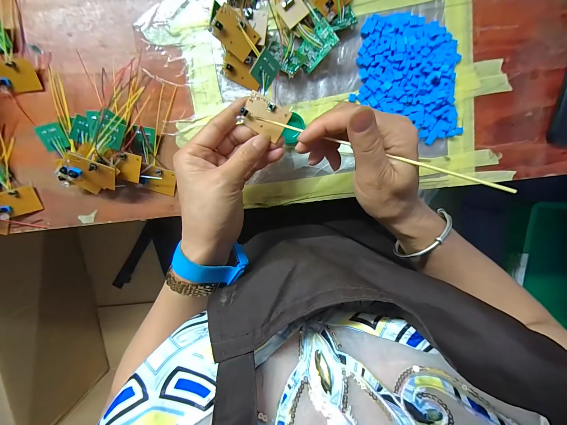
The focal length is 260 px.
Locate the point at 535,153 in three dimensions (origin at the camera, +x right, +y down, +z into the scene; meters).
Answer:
(0.288, -0.068, 0.298)

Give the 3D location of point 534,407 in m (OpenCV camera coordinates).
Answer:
(0.123, 0.096, 0.128)

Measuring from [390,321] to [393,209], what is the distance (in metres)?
0.083

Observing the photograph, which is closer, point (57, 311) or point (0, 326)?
point (0, 326)

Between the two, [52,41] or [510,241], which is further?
[510,241]

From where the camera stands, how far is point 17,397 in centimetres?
55.6

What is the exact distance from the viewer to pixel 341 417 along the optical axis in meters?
0.158

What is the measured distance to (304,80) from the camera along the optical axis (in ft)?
0.960

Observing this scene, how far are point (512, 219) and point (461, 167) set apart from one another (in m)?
0.567

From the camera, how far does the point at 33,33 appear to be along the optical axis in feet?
0.970

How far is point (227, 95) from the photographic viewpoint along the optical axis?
0.296 meters

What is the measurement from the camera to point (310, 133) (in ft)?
0.641

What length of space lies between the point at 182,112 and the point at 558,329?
1.494 feet

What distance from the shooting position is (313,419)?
0.159 m

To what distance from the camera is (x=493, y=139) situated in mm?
297

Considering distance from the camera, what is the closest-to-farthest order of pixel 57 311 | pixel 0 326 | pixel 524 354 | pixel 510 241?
pixel 524 354
pixel 0 326
pixel 57 311
pixel 510 241

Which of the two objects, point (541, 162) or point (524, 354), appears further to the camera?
point (541, 162)

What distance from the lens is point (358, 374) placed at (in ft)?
0.574

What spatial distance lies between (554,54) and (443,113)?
0.461 feet

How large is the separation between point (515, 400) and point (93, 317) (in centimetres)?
90.8

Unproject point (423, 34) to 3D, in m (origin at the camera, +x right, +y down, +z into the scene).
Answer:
(0.149, -0.190, 0.278)

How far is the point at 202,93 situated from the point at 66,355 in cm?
76.3

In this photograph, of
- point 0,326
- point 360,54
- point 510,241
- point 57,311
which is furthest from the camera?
point 510,241
